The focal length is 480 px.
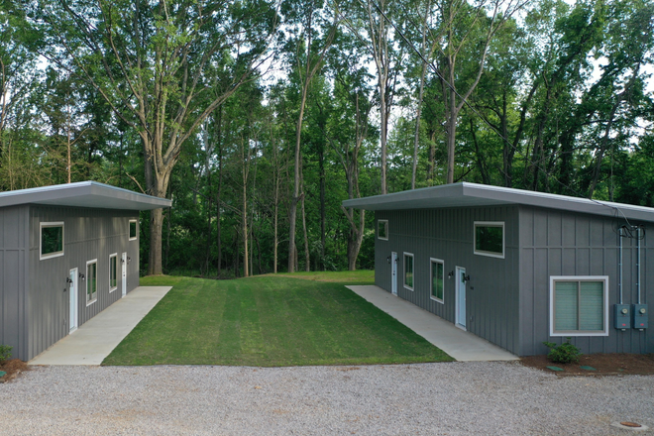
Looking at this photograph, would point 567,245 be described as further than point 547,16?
No

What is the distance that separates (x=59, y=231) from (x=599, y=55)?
2316 cm

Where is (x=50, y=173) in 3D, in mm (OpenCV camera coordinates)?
(-11575, -1843, 19906)

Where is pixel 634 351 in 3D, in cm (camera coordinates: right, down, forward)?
(562, 244, 870)

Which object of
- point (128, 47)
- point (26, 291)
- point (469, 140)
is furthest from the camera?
point (469, 140)

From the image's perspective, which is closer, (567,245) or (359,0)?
(567,245)

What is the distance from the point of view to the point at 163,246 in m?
32.7

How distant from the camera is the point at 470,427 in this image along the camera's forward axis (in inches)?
220

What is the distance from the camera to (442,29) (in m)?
21.0

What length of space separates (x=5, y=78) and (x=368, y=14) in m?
16.9

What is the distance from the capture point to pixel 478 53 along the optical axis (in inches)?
952

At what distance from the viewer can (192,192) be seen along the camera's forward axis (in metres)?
33.5

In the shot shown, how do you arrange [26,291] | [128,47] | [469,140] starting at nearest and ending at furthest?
1. [26,291]
2. [128,47]
3. [469,140]

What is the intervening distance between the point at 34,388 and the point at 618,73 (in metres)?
24.8

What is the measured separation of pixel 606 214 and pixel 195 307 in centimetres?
1074

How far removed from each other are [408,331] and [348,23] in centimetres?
1703

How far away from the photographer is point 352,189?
30281 millimetres

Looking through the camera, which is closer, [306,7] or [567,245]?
[567,245]

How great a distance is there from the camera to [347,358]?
8.60m

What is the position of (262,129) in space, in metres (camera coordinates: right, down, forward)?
(-3.78, -5.17, 27.75)

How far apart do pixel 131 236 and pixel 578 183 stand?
21671 mm

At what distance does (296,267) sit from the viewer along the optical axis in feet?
102

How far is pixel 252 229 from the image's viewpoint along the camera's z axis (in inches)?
1232
